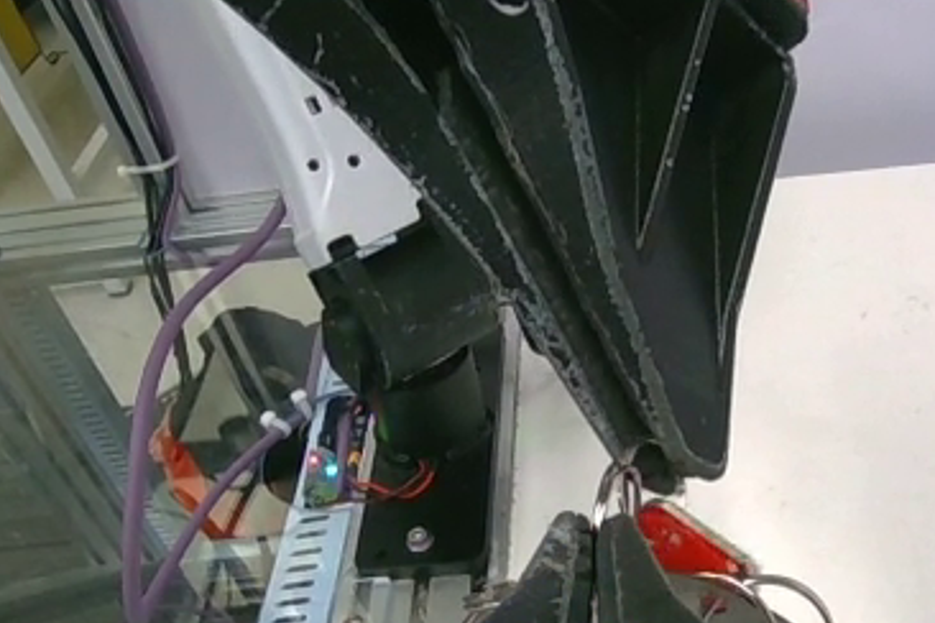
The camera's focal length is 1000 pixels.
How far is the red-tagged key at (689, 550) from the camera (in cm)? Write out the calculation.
Actual size ~ 1.6 cm
Edges: (639, 515), (723, 574)
Size in pixels = sqrt((723 - 639)**2 + (574 - 515)**2) = 103 px
Distance = focal length * actual size / size in pixels = 1000 * 1.6 / 103 = 15.5 cm
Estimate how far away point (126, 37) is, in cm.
71.0
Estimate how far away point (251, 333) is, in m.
0.774
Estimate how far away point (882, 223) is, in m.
0.693
